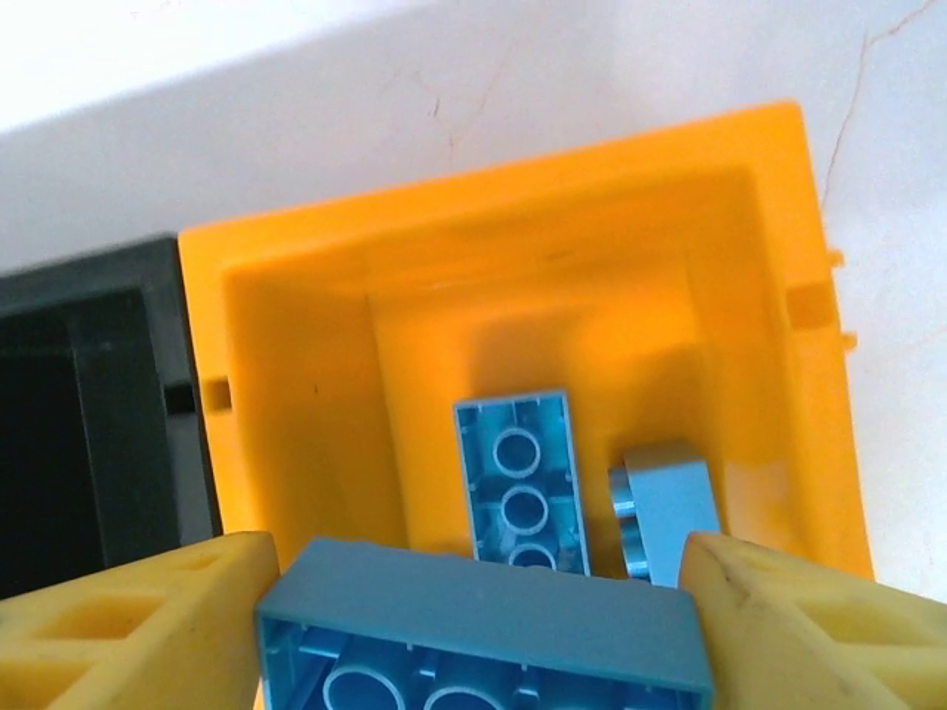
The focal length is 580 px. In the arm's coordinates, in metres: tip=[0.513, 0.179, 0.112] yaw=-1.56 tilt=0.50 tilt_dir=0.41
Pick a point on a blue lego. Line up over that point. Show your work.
Blue lego: pixel (481, 638)
Where the gripper would land: (479, 562)
Gap right in the picture ≈ 0.004 m
Gap up in the picture ≈ -0.004 m
Picture right, in the arm's axes = (cos(yaw), sin(yaw)) = (cos(-1.56), sin(-1.56)) = (0.011, -1.000)
Picture up, in the arm's axes = (-sin(yaw), cos(yaw)) = (1.000, 0.011)
Move = gap right × picture right + gap up × picture up = 0.004 × (0.011, -1.000) + (-0.004) × (1.000, 0.011) = (-0.004, -0.004) m
Target = tip + move = (0.513, 0.179) + (-0.004, -0.004) = (0.509, 0.175) m
Distance to move = √((-0.004)² + (-0.004)²) = 0.006 m
Already lined up (within 0.02 m)? 0.006 < 0.02, so yes
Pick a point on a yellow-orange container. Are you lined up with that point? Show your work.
Yellow-orange container: pixel (298, 340)
Where the gripper would land: (479, 562)
Gap right in the picture ≈ -0.053 m
Gap up in the picture ≈ 0.037 m
Picture right, in the arm's axes = (cos(yaw), sin(yaw)) = (cos(-1.56), sin(-1.56)) = (0.011, -1.000)
Picture up, in the arm's axes = (-sin(yaw), cos(yaw)) = (1.000, 0.011)
Move = gap right × picture right + gap up × picture up = -0.053 × (0.011, -1.000) + 0.037 × (1.000, 0.011) = (0.036, 0.053) m
Target = tip + move = (0.513, 0.179) + (0.036, 0.053) = (0.549, 0.232) m
Distance to move = √(0.036² + 0.053²) = 0.064 m
Lined up (within 0.02 m)? 0.064 ≥ 0.02, so no
